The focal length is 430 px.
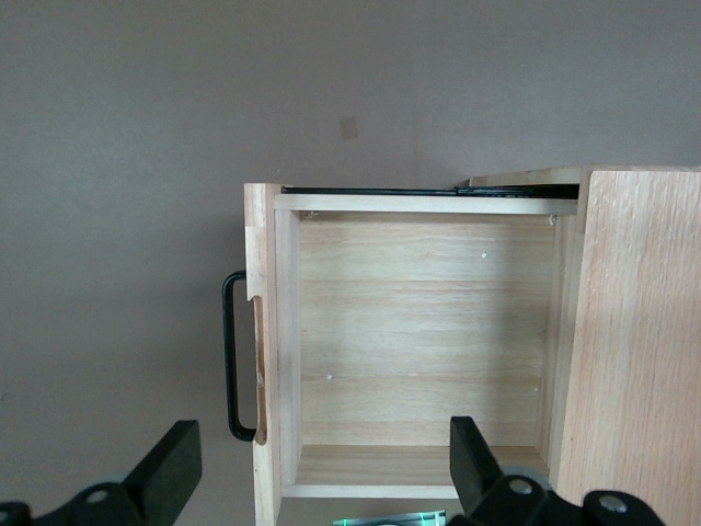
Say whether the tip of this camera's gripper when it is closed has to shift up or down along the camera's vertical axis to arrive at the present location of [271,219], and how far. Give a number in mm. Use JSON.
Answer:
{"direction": "up", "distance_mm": 92}

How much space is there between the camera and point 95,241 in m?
0.64

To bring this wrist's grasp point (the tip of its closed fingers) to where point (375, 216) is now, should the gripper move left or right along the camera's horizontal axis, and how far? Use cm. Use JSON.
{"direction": "right", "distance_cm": 3.3}

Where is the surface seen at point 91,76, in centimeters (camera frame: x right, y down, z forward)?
(-36.9, -27.2, 59.3)

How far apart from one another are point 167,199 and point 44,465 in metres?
0.49

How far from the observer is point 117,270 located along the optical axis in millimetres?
643

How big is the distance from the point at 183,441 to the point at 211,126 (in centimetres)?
56.1

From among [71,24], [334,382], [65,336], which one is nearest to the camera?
[334,382]

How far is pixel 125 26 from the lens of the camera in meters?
0.58

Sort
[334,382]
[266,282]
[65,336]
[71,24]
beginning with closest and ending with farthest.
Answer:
[266,282]
[334,382]
[71,24]
[65,336]

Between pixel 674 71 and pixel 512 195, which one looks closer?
pixel 512 195

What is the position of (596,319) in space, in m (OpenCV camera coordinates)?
(0.185, 0.038, 0.323)

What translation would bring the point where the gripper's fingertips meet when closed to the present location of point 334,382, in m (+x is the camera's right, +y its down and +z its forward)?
(-0.008, 0.068, 0.288)

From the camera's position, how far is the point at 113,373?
2.205 ft

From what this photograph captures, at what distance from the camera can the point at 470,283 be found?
43.4 cm

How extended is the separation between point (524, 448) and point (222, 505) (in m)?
0.52

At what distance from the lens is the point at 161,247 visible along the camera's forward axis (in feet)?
2.09

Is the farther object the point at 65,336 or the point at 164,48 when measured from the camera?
the point at 65,336

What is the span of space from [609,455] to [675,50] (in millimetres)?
576

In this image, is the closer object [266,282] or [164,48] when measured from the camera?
[266,282]

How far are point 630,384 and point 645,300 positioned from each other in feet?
0.22

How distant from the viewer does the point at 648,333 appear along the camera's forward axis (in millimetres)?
325

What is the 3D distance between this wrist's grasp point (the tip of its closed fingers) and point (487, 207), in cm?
25.0

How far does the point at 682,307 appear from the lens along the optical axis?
0.32 m

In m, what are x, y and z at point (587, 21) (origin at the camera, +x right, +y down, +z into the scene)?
(0.325, -0.345, 0.587)

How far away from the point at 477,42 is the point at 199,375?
64.6 centimetres

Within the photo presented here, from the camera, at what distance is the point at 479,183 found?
57.1 centimetres
